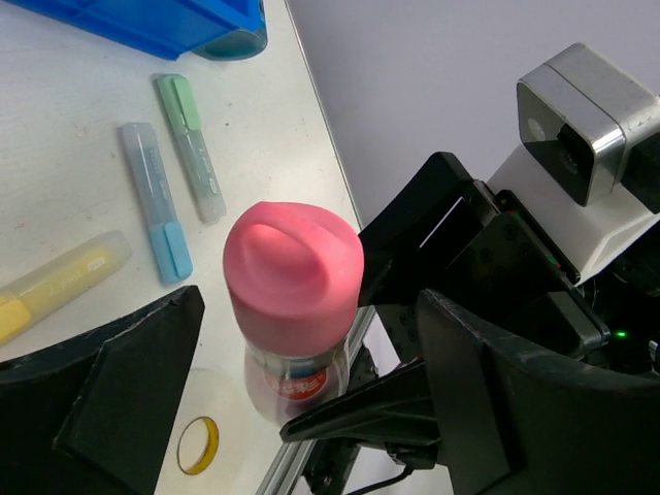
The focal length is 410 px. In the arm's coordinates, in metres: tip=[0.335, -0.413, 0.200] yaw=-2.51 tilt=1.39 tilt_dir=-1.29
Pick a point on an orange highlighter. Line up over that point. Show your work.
Orange highlighter: at (39, 293)
Spot straight below the gripper: (44, 321)
Gap right in the image ≈ -0.013 m
Gap up in the image ≈ 0.013 m
Image right, in the arm's axes = (cos(yaw), sin(yaw)) = (cos(-2.51), sin(-2.51)) = (-0.807, -0.590)
Image up, in the arm's axes = (-sin(yaw), cos(yaw)) = (0.590, -0.807)
Move = gap right × image right + gap up × image up = -0.013 × (-0.807, -0.590) + 0.013 × (0.590, -0.807) = (0.018, -0.003) m
Goal = tip + move = (0.335, -0.413) + (0.018, -0.003) = (0.353, -0.416) m
Length of the move = √(0.018² + (-0.003)²) = 0.018 m
Lined up already (within 0.02 m)? 0.018 < 0.02, so yes
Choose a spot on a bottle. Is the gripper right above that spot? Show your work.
Bottle: at (294, 258)
Spot straight below the gripper: (44, 321)
Gap right in the image ≈ -0.029 m (measured parallel to the ground, though from here the point appears right of the landing spot)
Gap up in the image ≈ 0.006 m
Image right, in the arm's axes = (cos(yaw), sin(yaw)) = (cos(-2.51), sin(-2.51)) = (-0.807, -0.590)
Image up, in the arm's axes = (-sin(yaw), cos(yaw)) = (0.590, -0.807)
Move = gap right × image right + gap up × image up = -0.029 × (-0.807, -0.590) + 0.006 × (0.590, -0.807) = (0.027, 0.012) m
Goal = tip + move = (0.335, -0.413) + (0.027, 0.012) = (0.362, -0.401) m
Length of the move = √(0.027² + 0.012²) = 0.030 m
Lined up (within 0.02 m)? 0.030 ≥ 0.02, so no
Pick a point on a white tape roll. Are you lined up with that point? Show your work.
White tape roll: at (204, 454)
Spot straight below the gripper: (44, 321)
Gap right in the image ≈ 0.137 m
Gap up in the image ≈ -0.090 m
Image right, in the arm's axes = (cos(yaw), sin(yaw)) = (cos(-2.51), sin(-2.51)) = (-0.807, -0.590)
Image up, in the arm's axes = (-sin(yaw), cos(yaw)) = (0.590, -0.807)
Move = gap right × image right + gap up × image up = 0.137 × (-0.807, -0.590) + (-0.090) × (0.590, -0.807) = (-0.164, -0.008) m
Goal = tip + move = (0.335, -0.413) + (-0.164, -0.008) = (0.171, -0.421) m
Length of the move = √((-0.164)² + (-0.008)²) = 0.164 m
Lined up (within 0.02 m)? 0.164 ≥ 0.02, so no
